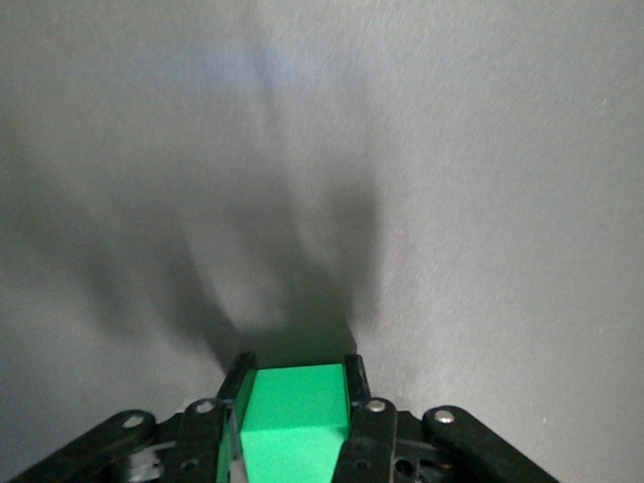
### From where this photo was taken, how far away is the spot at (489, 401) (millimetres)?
around 174 mm

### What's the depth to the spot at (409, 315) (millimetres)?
around 158 mm

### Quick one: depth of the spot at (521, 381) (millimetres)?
around 172 mm

